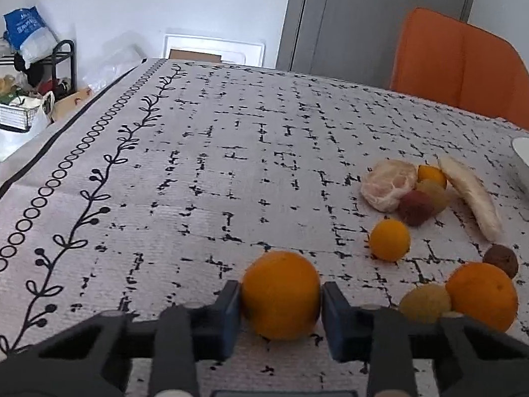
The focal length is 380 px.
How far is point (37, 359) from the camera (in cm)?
6.2
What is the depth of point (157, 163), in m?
0.249
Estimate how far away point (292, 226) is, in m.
0.226
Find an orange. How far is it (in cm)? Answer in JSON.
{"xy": [281, 294], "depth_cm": 13.3}
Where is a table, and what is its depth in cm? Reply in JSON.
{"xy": [197, 178], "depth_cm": 24.3}
